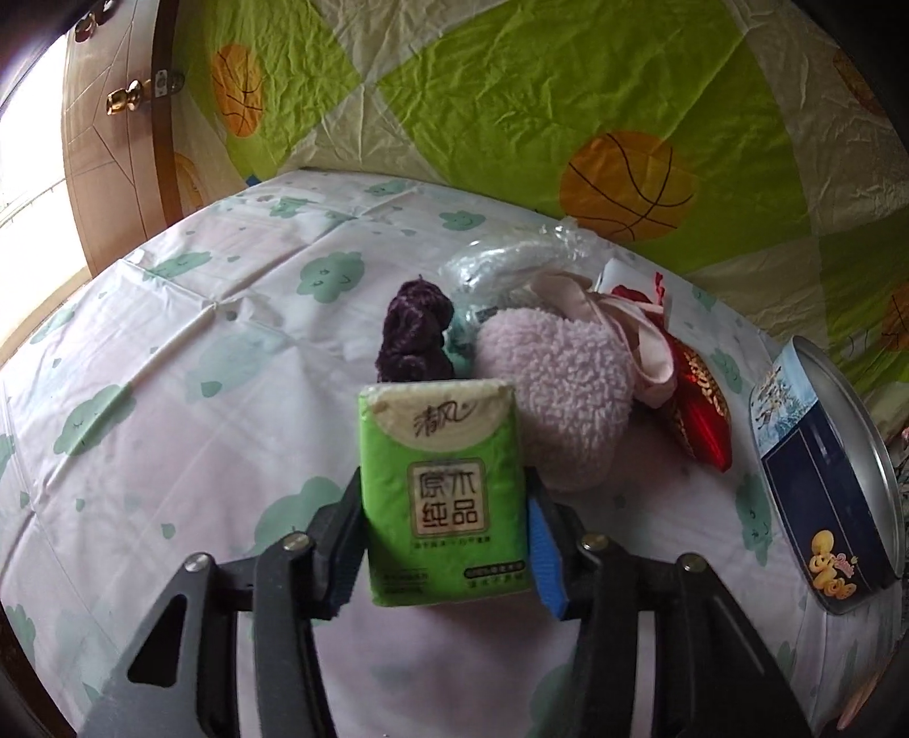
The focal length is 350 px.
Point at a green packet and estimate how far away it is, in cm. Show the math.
Position in the image: (440, 452)
Opposite edges: (362, 496), (524, 487)
Size in the image = sqrt((524 - 362)**2 + (496 - 487)**2) = 162 px
True size ~ 4.7 cm
Depth = focal length * true size / size in the image = 350 * 4.7 / 162 = 10.2 cm
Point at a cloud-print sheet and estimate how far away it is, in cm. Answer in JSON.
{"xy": [178, 413], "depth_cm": 13.2}
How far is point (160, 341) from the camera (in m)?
0.158
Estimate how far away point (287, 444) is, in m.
0.135
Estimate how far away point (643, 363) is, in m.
0.143
